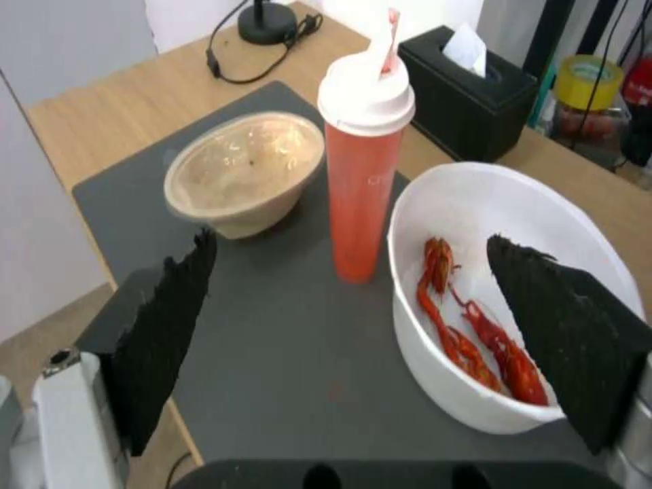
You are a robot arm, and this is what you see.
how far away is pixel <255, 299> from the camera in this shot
40.6 cm or so.
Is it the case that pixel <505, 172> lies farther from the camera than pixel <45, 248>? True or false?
False.
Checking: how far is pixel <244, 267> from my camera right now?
Roughly 43.1 cm from the viewpoint.
